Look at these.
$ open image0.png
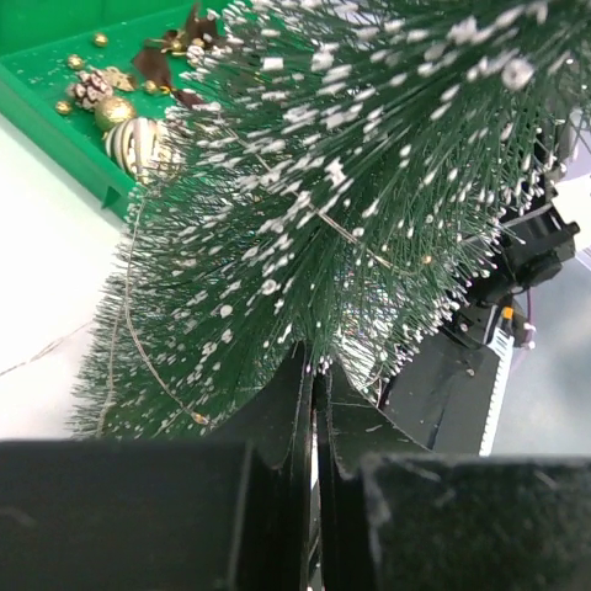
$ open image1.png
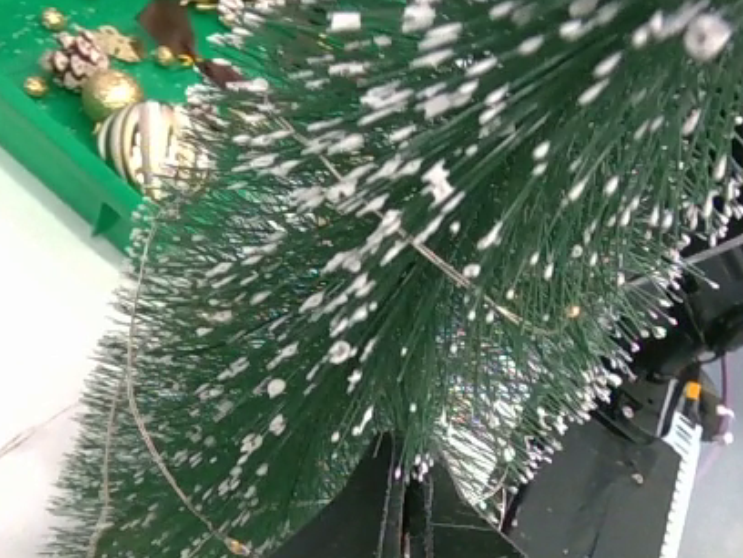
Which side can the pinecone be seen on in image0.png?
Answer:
left
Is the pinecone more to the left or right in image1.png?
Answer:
left
